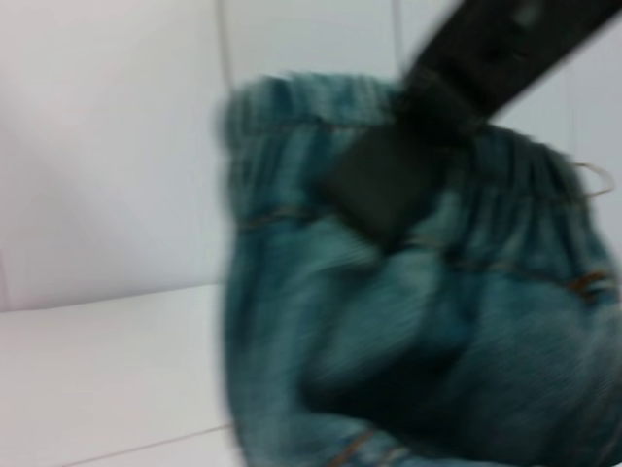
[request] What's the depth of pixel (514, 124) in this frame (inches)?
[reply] 40.8 inches.
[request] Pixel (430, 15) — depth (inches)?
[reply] 40.8 inches.
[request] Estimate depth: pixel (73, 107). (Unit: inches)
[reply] 34.9 inches.
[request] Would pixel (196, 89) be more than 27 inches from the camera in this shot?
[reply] Yes.
